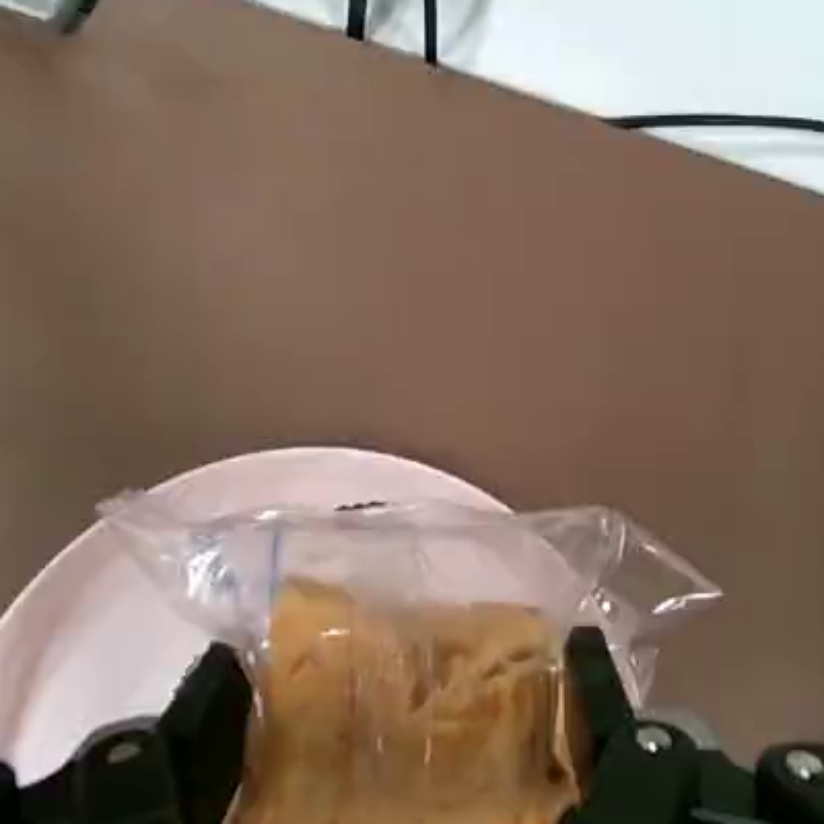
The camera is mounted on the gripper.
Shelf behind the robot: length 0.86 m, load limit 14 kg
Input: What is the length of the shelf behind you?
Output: The shelf behind me is 0.86 m long.
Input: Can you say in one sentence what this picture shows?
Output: A black gripper is holding a clear plastic package of golden-brown, bread-like food over a pale pink plate on a brown surface.
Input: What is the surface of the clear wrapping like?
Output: Shiny and crinkled
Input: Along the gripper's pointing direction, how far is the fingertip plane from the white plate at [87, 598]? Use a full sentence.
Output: The axial distance from the jaws to the white plate at [87, 598] is 6.1cm.
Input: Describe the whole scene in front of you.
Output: Your black gripper fingers are on either side of a clear plastic package with golden-brown food inside, above a pale pinkish round plate. The plate rests on a plain brown surface. Beyond the edge of that surface there is a white area with some black cables.
